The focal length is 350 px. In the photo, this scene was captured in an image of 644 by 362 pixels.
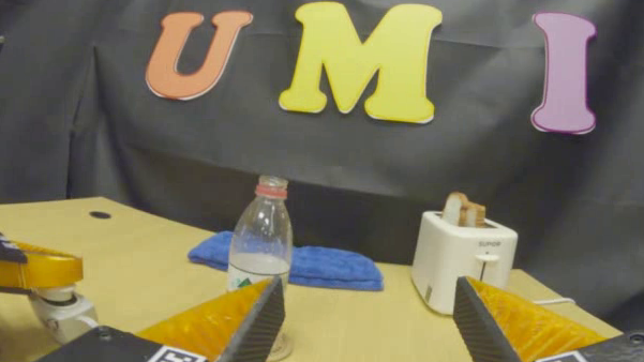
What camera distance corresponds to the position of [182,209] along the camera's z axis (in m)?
0.902

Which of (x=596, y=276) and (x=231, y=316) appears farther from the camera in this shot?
(x=596, y=276)

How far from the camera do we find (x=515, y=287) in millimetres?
583

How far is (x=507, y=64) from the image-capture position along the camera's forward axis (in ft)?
1.991

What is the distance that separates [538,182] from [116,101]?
4.044 ft

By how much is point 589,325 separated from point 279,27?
1.012m

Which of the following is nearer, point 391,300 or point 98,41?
point 391,300

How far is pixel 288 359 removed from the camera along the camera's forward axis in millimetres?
349

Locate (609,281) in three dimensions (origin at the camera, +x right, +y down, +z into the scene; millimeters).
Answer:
(612, 294, 528)

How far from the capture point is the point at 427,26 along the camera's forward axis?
0.673m

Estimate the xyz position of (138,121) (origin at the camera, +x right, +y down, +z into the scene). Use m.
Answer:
(-0.573, -0.180, 0.930)

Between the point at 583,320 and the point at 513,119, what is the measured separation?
47.7 cm

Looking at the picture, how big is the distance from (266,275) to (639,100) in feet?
2.593

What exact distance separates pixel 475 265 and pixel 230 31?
0.892 metres

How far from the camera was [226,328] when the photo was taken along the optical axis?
111mm

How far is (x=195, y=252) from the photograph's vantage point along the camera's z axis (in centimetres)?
59.8

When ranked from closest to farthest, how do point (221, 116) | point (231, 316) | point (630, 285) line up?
point (231, 316) → point (630, 285) → point (221, 116)

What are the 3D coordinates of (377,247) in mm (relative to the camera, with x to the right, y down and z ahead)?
(122, 176, 763)

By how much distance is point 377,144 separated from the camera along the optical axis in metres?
0.725

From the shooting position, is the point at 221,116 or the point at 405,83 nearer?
the point at 405,83

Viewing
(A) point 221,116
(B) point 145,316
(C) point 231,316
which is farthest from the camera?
(A) point 221,116

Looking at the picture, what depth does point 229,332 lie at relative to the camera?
0.109 metres

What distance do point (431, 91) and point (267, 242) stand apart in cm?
53.6
